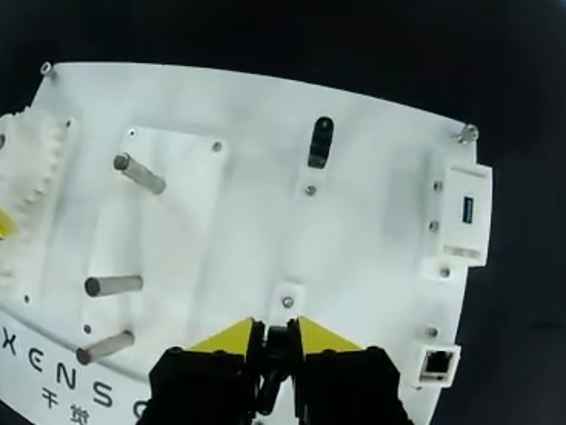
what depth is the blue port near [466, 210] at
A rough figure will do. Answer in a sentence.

That's 13 cm.

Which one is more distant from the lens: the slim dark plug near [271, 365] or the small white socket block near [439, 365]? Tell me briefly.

Looks like the small white socket block.

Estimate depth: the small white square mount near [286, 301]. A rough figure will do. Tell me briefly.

Around 15 cm.

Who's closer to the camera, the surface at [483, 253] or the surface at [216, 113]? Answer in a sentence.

That would be the surface at [483, 253].

